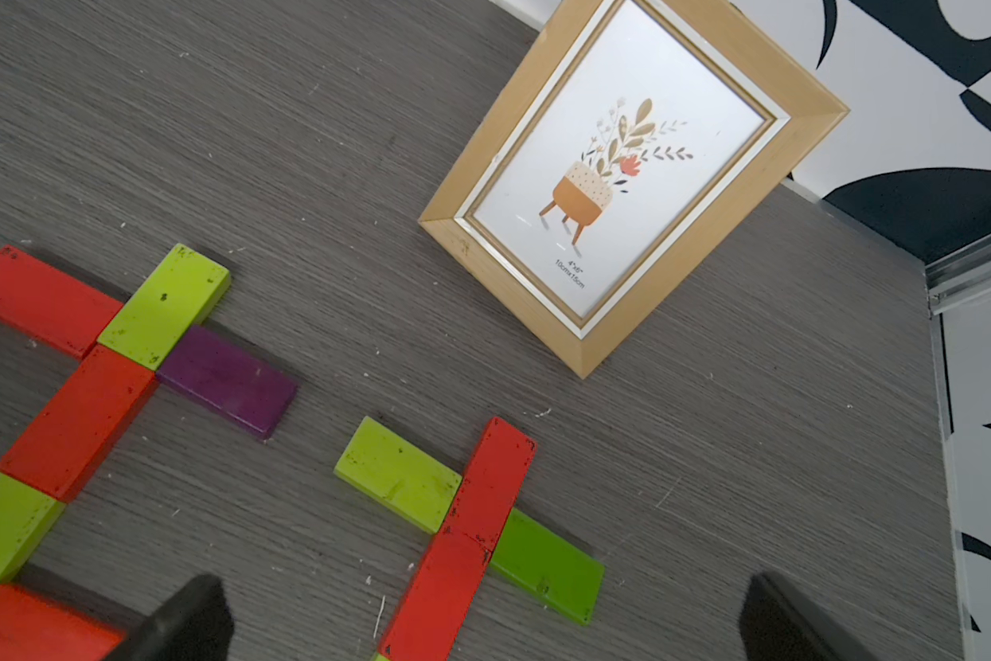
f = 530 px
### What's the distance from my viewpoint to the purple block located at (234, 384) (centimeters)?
approximately 26.2 cm

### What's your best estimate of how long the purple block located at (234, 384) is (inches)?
approximately 2.4 in

